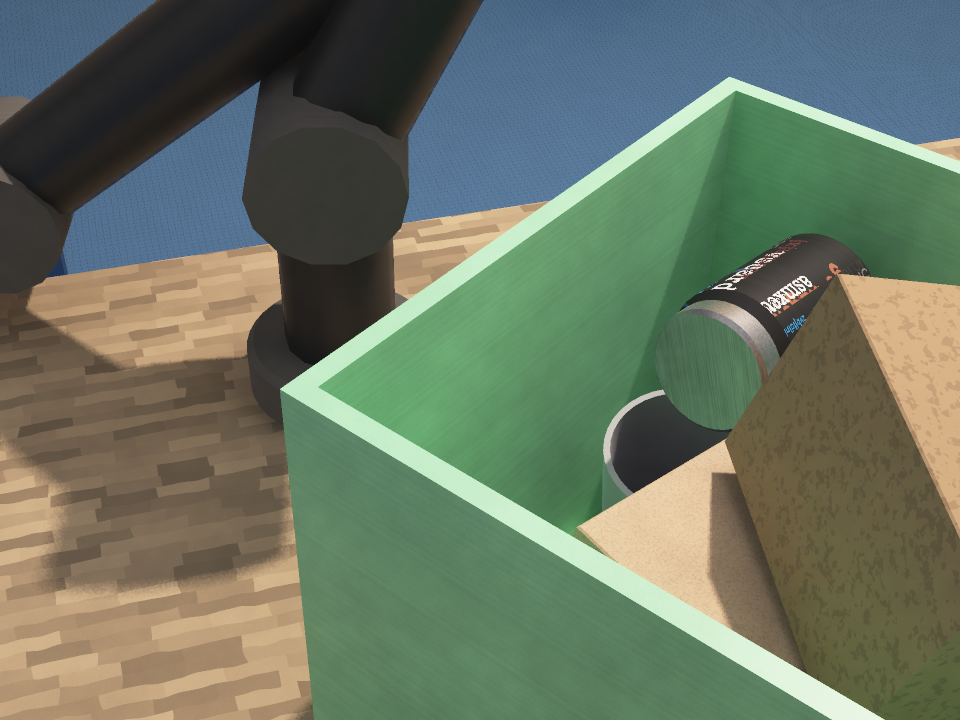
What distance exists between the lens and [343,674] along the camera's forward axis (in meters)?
0.58

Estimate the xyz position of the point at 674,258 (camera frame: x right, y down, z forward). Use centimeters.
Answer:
(9.5, -5.0, 69.6)

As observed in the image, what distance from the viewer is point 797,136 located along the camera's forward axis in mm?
661

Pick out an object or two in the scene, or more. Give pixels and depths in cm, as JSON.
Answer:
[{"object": "jar", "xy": [745, 327], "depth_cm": 57.7}]

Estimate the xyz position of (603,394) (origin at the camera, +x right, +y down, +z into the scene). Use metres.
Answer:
(0.061, 0.017, 0.697)

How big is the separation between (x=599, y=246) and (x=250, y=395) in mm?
286

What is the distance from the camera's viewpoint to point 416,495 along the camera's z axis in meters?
0.48

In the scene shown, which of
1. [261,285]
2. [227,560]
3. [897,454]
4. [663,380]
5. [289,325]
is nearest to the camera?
[897,454]

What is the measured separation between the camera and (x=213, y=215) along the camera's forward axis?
2106 mm

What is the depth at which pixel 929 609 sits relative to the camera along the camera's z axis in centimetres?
42.8

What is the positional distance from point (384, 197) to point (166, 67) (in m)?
0.13

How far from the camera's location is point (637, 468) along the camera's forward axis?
2.264ft

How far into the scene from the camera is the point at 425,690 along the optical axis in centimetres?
54.2

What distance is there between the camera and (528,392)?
2.075 ft

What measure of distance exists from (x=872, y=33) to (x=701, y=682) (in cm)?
235.9

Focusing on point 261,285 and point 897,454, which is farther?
point 261,285

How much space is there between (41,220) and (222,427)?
0.16m

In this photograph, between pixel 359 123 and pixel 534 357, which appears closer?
pixel 534 357
